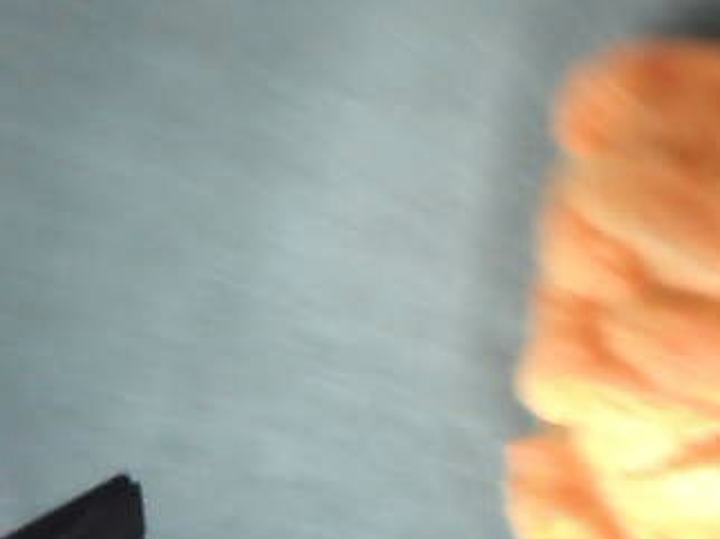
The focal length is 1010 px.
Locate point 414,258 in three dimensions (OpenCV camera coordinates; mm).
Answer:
(13, -3, 239)

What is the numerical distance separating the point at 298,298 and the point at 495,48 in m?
0.077

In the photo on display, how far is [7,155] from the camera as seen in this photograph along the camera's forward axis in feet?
0.920

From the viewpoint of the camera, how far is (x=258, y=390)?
0.257 meters

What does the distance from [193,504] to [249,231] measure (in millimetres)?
72

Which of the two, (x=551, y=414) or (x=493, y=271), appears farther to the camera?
(x=493, y=271)

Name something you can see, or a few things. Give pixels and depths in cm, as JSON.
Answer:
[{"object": "orange bread", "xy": [687, 323], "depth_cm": 17.7}]

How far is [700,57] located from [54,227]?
173mm

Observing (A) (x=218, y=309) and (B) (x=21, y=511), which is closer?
(A) (x=218, y=309)

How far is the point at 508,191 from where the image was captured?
22.9cm

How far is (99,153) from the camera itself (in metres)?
0.270

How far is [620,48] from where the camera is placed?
21.7cm

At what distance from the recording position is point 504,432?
9.17 inches

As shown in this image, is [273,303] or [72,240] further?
[72,240]

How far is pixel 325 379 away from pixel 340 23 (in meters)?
0.086

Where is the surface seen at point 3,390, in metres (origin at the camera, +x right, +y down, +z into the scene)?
(-0.094, 0.032, 0.286)

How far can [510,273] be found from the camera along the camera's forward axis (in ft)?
0.755

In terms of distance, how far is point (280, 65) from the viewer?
0.249m
